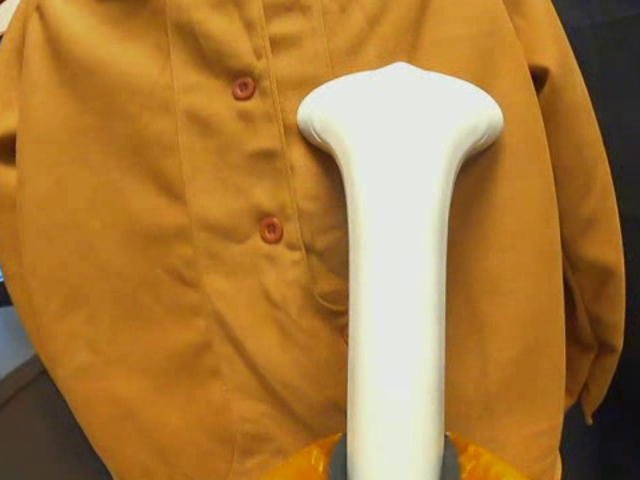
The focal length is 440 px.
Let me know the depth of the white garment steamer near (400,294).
The camera is 12.6 cm from the white garment steamer near (400,294).
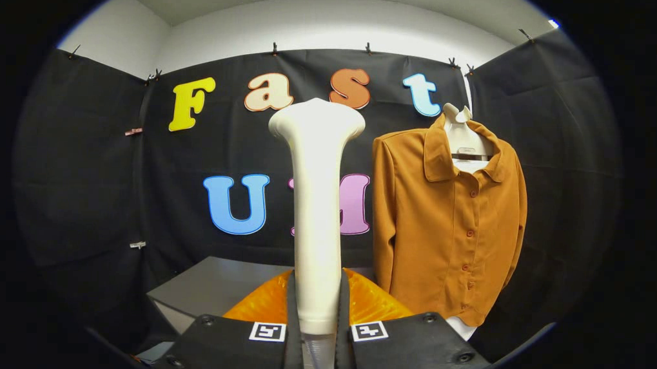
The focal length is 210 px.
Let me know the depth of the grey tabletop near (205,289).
The camera is 39.5 cm from the grey tabletop near (205,289).
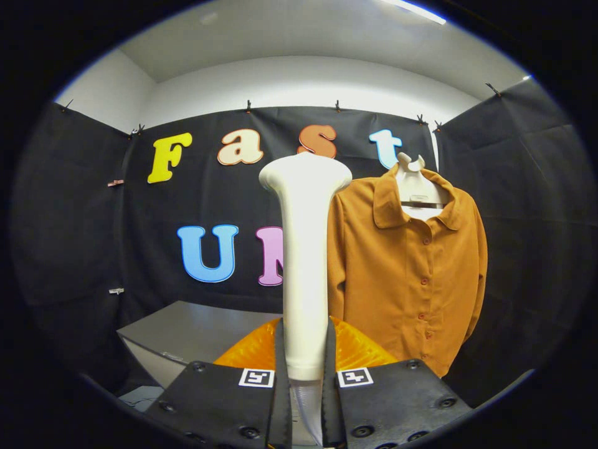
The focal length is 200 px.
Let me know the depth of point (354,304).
The camera is 37.4 cm from point (354,304).
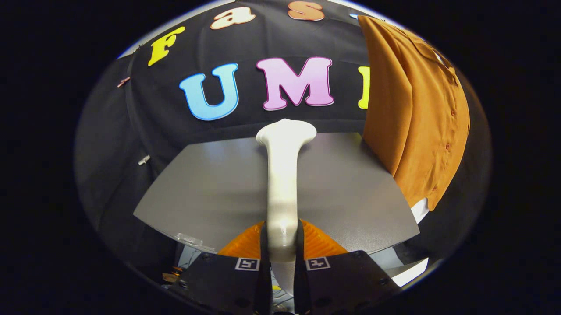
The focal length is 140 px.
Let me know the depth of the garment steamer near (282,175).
The camera is 17.2 cm from the garment steamer near (282,175).
